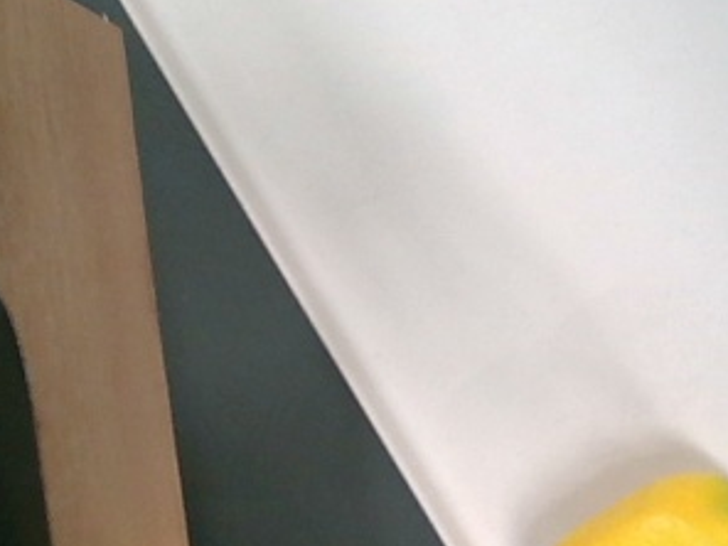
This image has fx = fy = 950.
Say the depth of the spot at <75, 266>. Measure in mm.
246 mm
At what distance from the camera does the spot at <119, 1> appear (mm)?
414 mm
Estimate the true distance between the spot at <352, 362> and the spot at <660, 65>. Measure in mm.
159 mm
